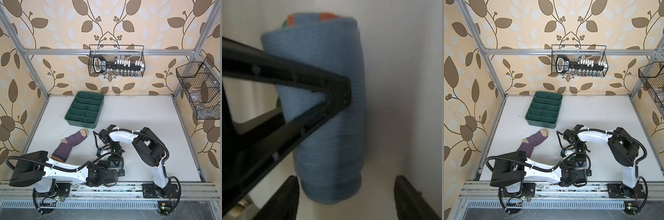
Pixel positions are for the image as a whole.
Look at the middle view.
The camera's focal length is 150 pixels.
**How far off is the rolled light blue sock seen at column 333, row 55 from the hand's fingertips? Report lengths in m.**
0.076

